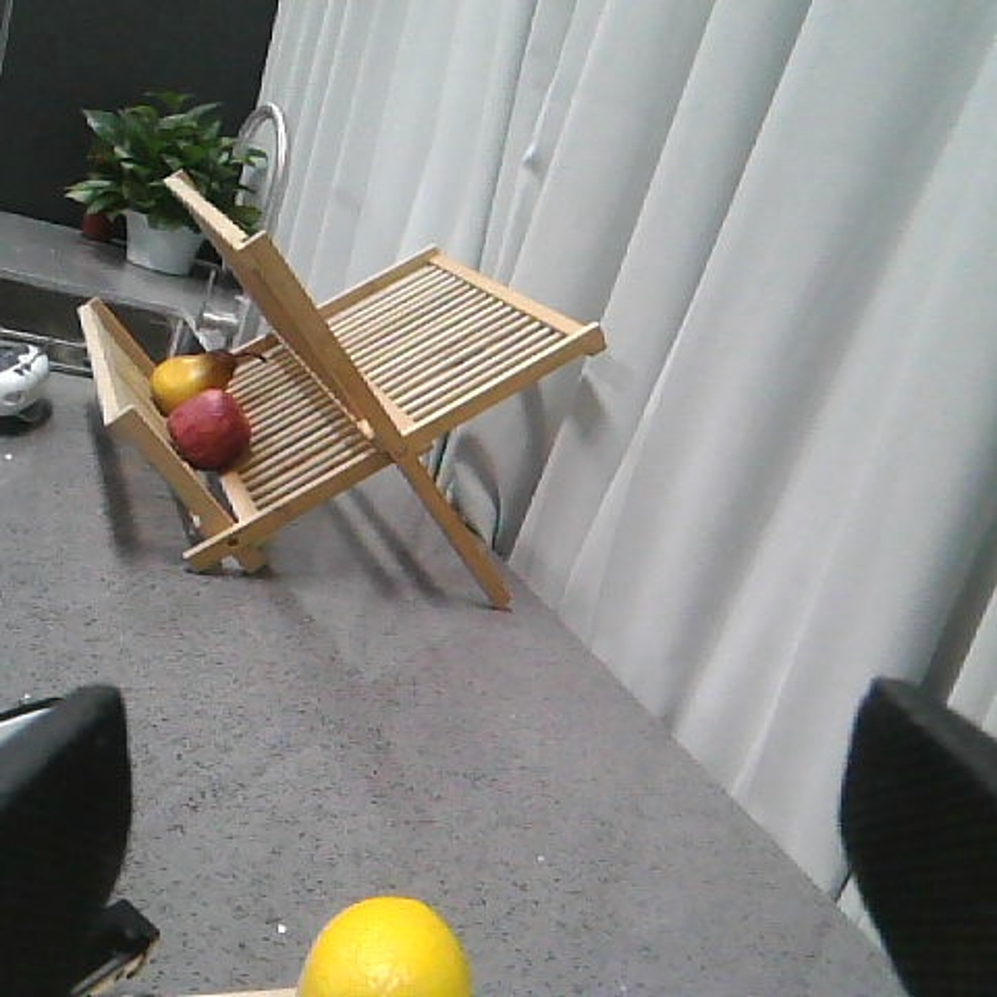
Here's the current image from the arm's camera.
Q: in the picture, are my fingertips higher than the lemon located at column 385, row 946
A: yes
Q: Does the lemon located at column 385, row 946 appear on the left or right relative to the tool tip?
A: left
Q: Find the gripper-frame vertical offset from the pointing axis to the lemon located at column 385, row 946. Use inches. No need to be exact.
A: down: 9
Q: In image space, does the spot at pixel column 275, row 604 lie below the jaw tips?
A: no
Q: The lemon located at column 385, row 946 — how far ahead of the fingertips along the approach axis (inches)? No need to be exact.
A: 8
